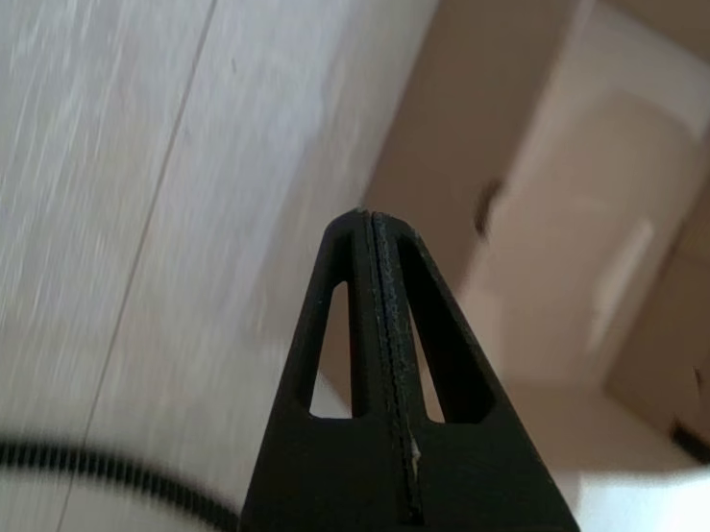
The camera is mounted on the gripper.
camera range to point x=555, y=278 ... 52.7 cm
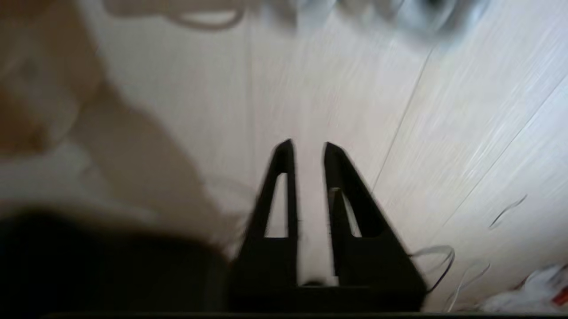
camera range to point x=499, y=90 ... 37.5 cm
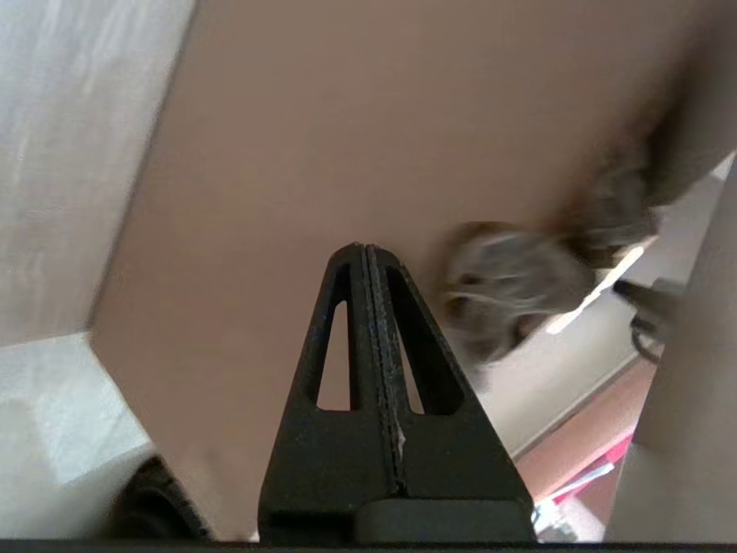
camera range to point x=0, y=476 ... 29.1 cm
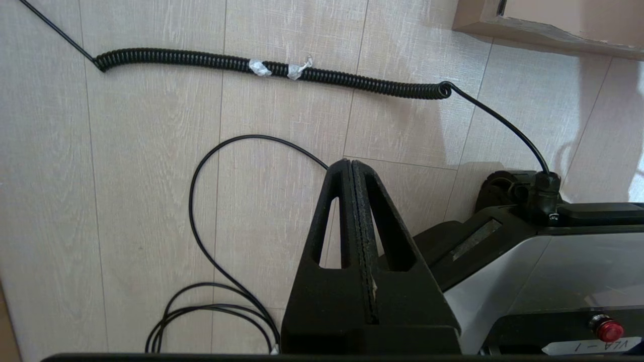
camera range to point x=627, y=143 ... 55.6 cm
